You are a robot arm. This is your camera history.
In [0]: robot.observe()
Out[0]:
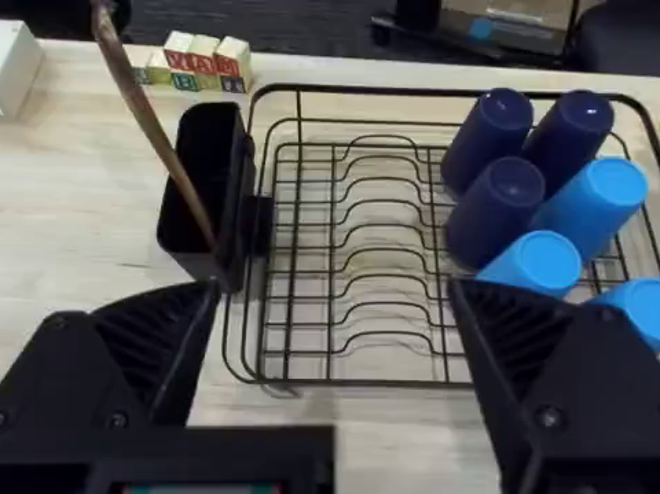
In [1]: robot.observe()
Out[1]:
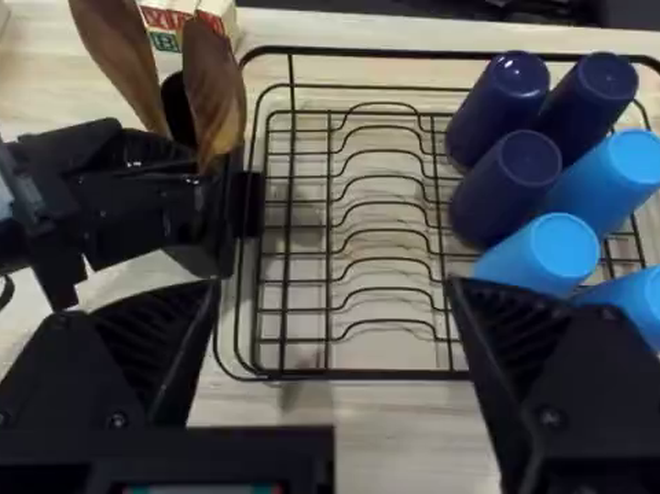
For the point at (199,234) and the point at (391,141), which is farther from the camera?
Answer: point at (391,141)
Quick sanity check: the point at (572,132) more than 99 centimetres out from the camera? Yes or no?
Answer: no
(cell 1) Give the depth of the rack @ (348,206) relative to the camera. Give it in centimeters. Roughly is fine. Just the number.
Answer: 51
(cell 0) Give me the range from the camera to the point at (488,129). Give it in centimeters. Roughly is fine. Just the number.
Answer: 46
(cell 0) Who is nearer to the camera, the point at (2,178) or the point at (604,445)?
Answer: point at (604,445)
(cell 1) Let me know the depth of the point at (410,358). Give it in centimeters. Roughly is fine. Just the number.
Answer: 46
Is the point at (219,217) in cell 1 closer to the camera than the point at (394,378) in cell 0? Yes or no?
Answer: yes
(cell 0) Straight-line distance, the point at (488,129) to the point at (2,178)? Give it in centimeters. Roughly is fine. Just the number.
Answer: 53
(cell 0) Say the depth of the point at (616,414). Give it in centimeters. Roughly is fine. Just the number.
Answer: 12
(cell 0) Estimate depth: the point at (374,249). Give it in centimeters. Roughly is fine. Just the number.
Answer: 53
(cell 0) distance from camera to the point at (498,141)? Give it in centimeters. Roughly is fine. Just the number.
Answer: 46
